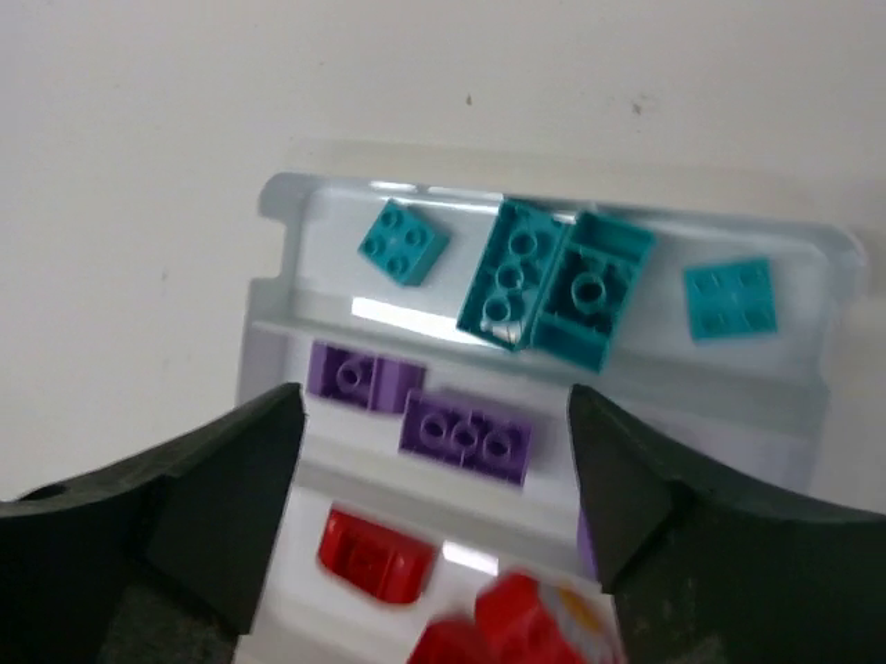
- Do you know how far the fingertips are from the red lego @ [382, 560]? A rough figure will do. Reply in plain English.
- 16 centimeters, roughly.
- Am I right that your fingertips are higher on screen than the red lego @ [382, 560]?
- Yes.
